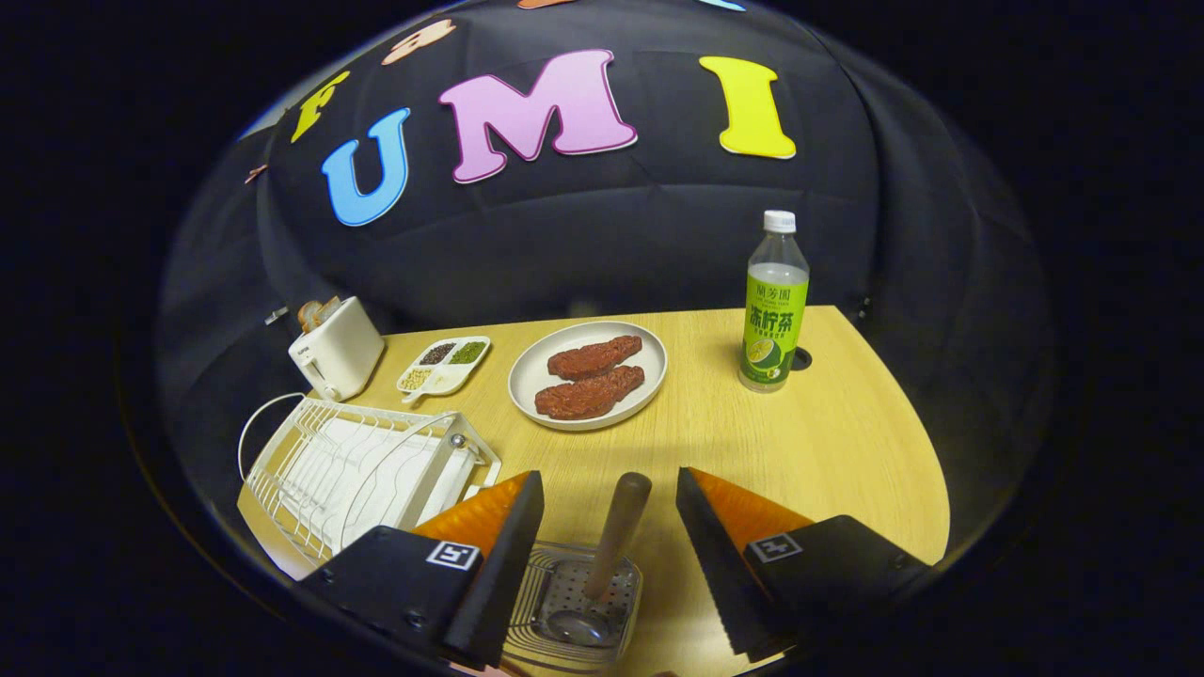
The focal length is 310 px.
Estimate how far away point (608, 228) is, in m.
0.494
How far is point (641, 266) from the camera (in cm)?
53.1
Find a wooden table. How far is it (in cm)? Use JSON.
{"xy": [828, 442], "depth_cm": 21.9}
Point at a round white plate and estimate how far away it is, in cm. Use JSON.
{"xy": [533, 374], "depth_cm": 39.2}
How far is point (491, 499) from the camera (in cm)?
10.9
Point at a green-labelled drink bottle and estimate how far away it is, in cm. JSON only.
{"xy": [775, 306], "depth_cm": 24.1}
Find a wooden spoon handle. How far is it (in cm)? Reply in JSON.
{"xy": [616, 531], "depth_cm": 10.4}
